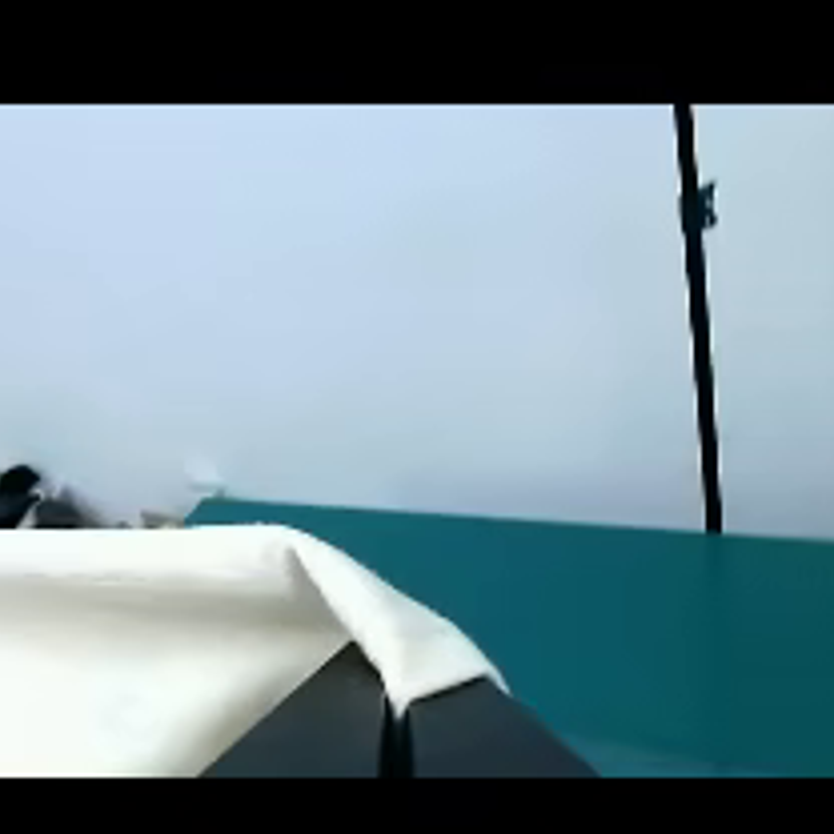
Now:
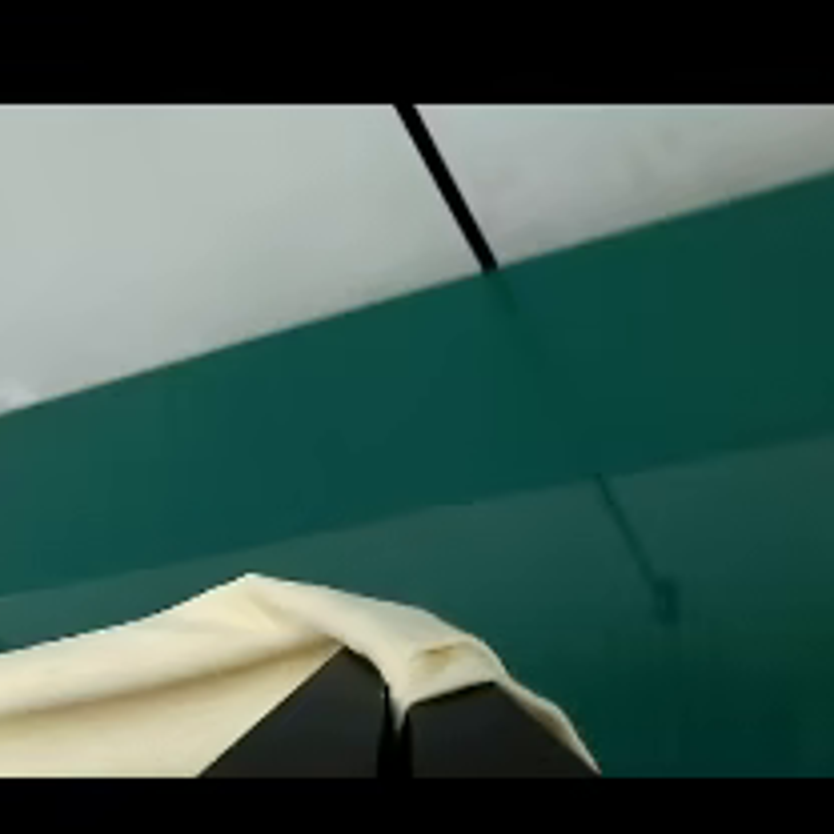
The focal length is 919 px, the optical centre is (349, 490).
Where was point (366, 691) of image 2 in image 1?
on the gripper
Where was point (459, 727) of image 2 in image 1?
on the gripper
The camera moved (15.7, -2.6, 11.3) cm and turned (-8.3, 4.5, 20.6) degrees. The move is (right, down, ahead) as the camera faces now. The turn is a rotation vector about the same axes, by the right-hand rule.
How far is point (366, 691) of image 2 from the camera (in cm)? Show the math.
Match in image 1: it moves with the camera, so can't triangulate
Depth ≈ 13.1 cm
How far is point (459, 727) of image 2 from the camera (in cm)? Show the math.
Match in image 1: it moves with the camera, so can't triangulate
Depth ≈ 11.8 cm
